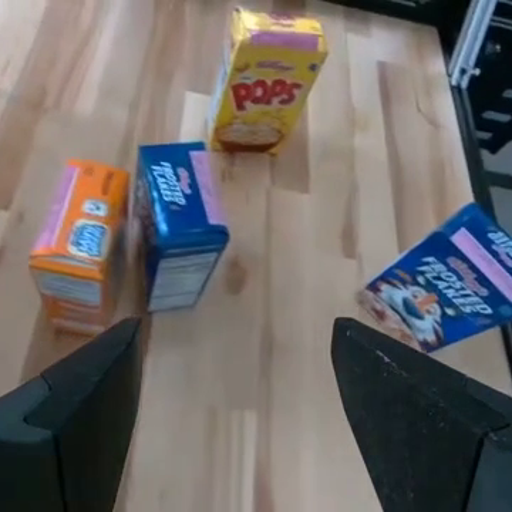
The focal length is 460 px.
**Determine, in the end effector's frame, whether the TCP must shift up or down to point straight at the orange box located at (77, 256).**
down

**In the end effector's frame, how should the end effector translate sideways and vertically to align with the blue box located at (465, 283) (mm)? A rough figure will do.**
right by 168, down by 66

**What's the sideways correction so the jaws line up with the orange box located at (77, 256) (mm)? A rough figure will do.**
left by 77

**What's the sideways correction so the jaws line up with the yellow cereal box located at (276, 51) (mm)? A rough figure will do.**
right by 47

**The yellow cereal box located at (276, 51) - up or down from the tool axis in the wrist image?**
up

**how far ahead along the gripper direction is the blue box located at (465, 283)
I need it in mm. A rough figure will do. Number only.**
191

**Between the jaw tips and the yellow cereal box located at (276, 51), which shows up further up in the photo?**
the yellow cereal box located at (276, 51)

